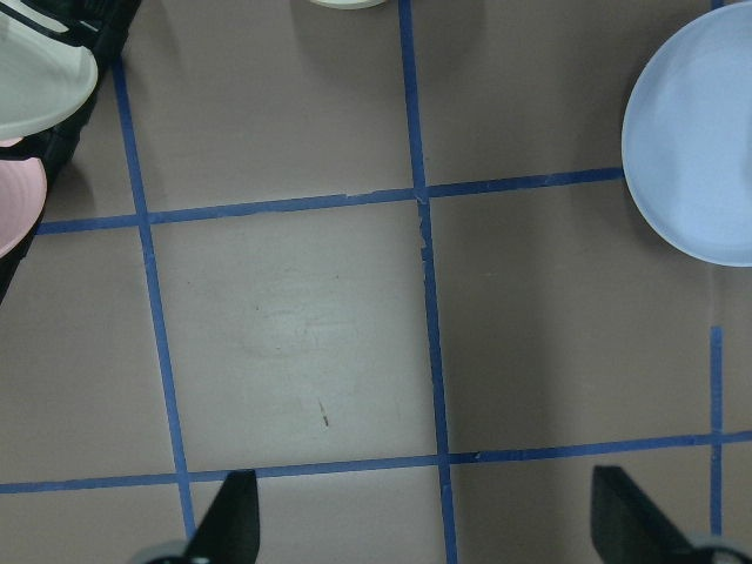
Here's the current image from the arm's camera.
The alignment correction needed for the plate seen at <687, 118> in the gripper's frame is 0.24 m to the right and 0.16 m up.
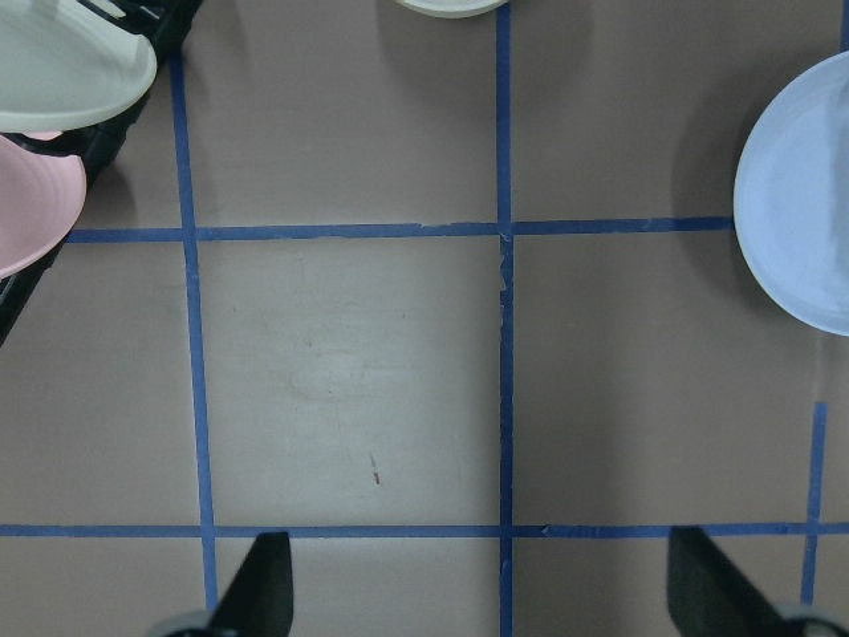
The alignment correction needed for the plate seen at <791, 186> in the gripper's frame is 0.26 m to the right and 0.13 m up.
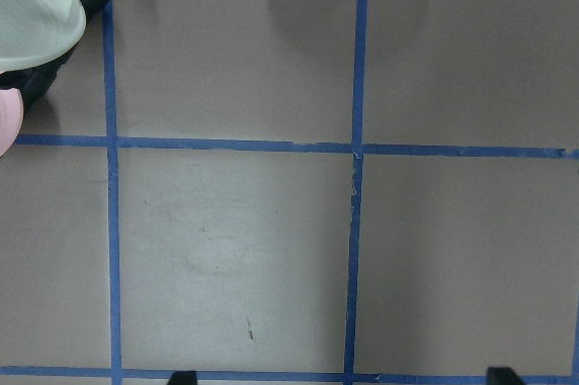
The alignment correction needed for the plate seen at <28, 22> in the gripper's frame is 0.23 m to the left and 0.19 m up.
